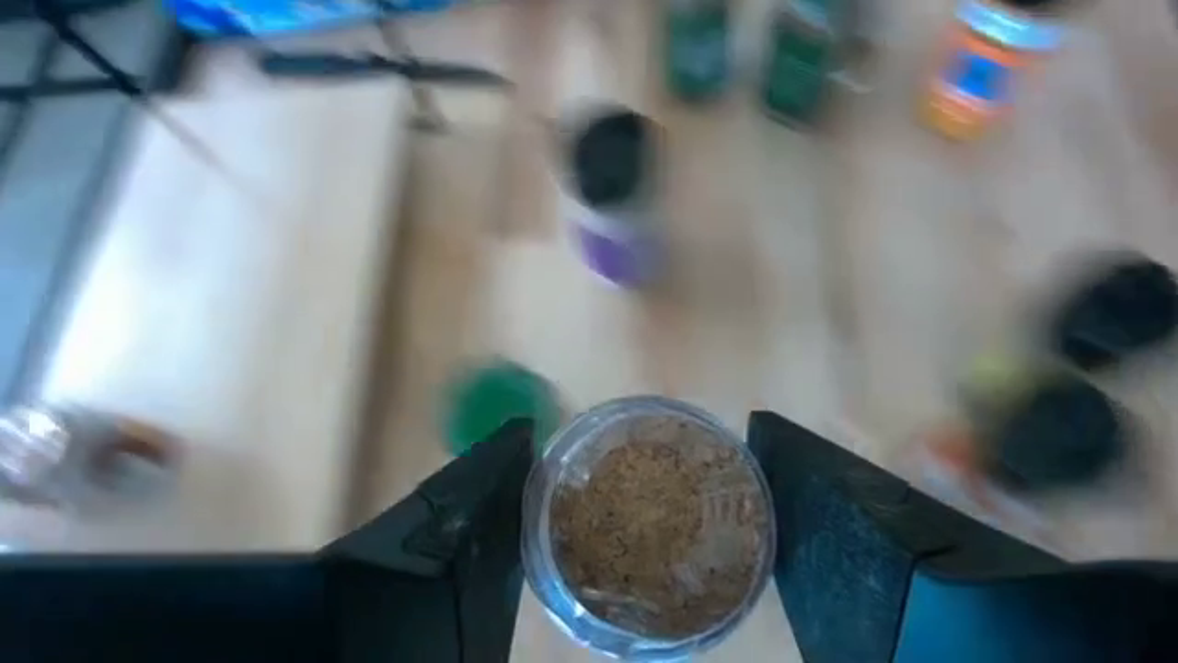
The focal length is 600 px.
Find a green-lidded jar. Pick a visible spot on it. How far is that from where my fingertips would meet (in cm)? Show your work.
Where the fingertips would meet: at (648, 441), depth ≈ 11.0 cm
Green-lidded jar: at (685, 39), depth ≈ 36.4 cm
Ahead = object depth - fingertip depth = 36.4 - 11.0 = 25.4 cm
Right of the fingertips ≈ 4.7 cm
Down from the fingertips ≈ -20.2 cm
Straight-line distance = √(ahead² + right² + down²) = √(25.4² + 4.7² + (-20.2)²) = 32.8 cm
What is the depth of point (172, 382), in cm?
32.9
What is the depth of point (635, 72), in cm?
42.0
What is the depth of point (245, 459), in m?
0.305
